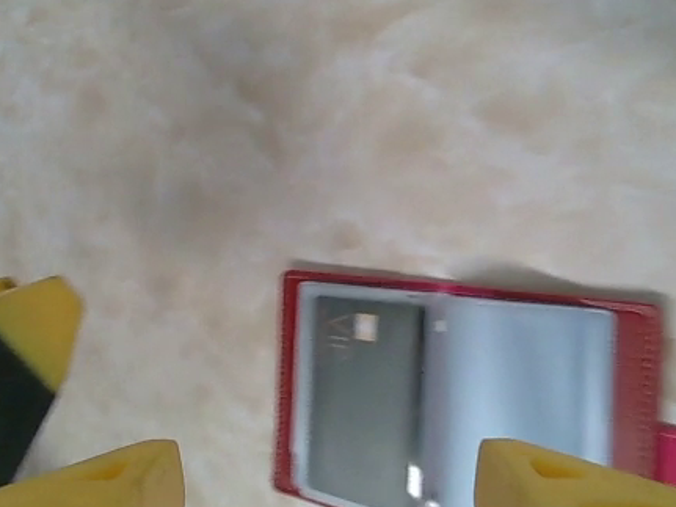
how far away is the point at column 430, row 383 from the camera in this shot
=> 24.7 centimetres
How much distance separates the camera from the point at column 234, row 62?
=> 31.2 centimetres
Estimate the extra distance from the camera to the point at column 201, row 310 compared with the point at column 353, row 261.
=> 5.1 centimetres
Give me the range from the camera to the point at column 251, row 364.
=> 30.8 centimetres
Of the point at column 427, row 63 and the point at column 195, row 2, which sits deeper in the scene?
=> the point at column 195, row 2
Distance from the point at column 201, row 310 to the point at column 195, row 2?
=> 16.5 centimetres
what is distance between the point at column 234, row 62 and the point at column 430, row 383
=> 18.6 centimetres
